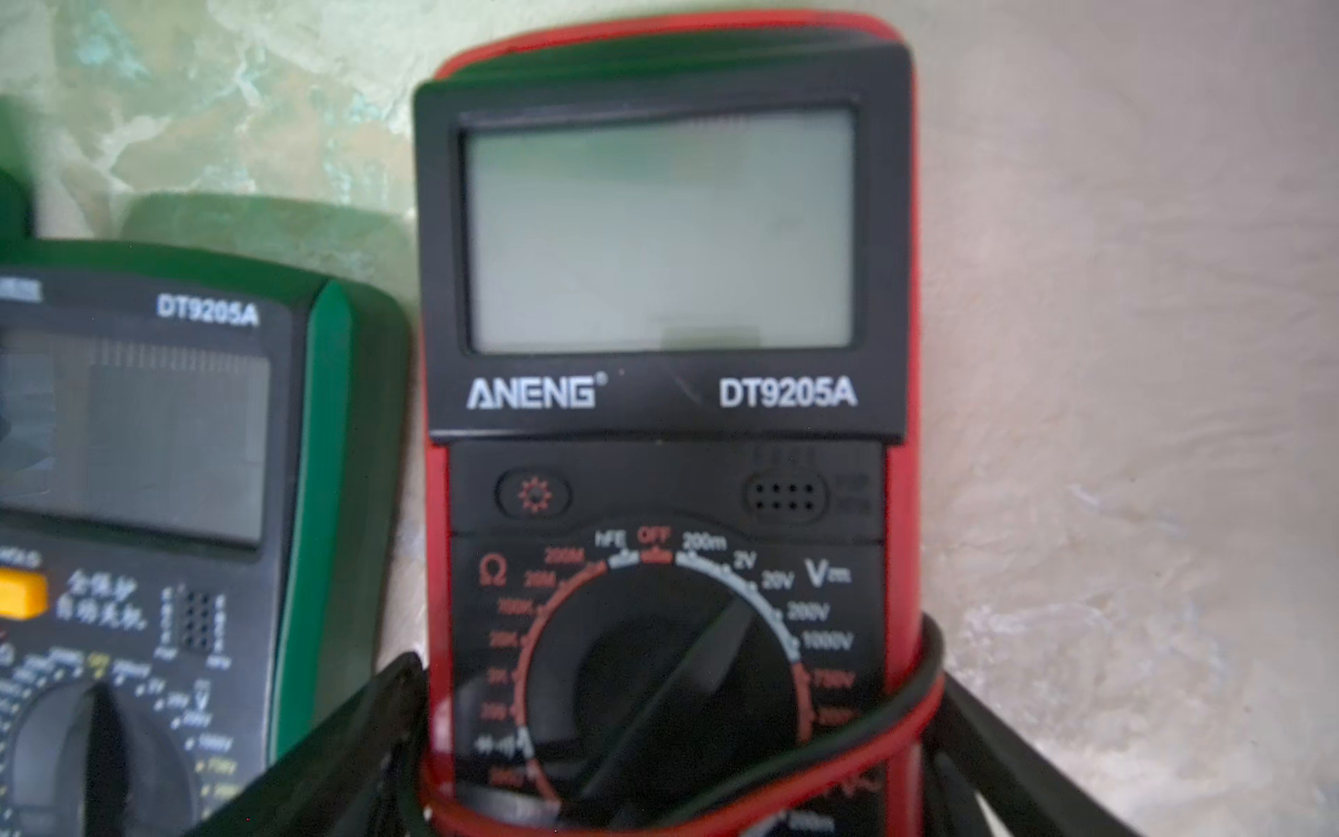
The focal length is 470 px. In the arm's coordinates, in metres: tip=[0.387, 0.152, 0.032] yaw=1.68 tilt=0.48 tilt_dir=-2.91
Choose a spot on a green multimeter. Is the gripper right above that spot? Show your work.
Green multimeter: at (202, 379)
Going straight down, the gripper lands at: (663, 684)
Offset right in the image ≈ -0.091 m
Offset up in the image ≈ 0.057 m
Image right, in the arm's axes = (cos(yaw), sin(yaw)) = (cos(1.68), sin(1.68)) = (-0.109, 0.994)
Image up, in the arm's axes = (-sin(yaw), cos(yaw)) = (-0.994, -0.109)
Move = offset right * image right + offset up * image up = -0.091 * (-0.109, 0.994) + 0.057 * (-0.994, -0.109) = (-0.047, -0.097) m
Goal = tip + move = (0.387, 0.152) + (-0.047, -0.097) = (0.340, 0.055) m
Length of the move = sqrt((-0.047)^2 + (-0.097)^2) = 0.108 m
Lined up (within 0.02 m)? 0.108 >= 0.02, so no
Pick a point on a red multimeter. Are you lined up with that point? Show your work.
Red multimeter: at (667, 172)
Going straight down, the gripper lands at: (663, 684)
Offset right in the image ≈ 0.001 m
Offset up in the image ≈ 0.085 m
Image right, in the arm's axes = (cos(yaw), sin(yaw)) = (cos(1.68), sin(1.68)) = (-0.109, 0.994)
Image up, in the arm's axes = (-sin(yaw), cos(yaw)) = (-0.994, -0.109)
Move = offset right * image right + offset up * image up = 0.001 * (-0.109, 0.994) + 0.085 * (-0.994, -0.109) = (-0.085, -0.008) m
Goal = tip + move = (0.387, 0.152) + (-0.085, -0.008) = (0.302, 0.144) m
Length of the move = sqrt((-0.085)^2 + (-0.008)^2) = 0.085 m
Lined up (within 0.02 m)? 0.085 >= 0.02, so no
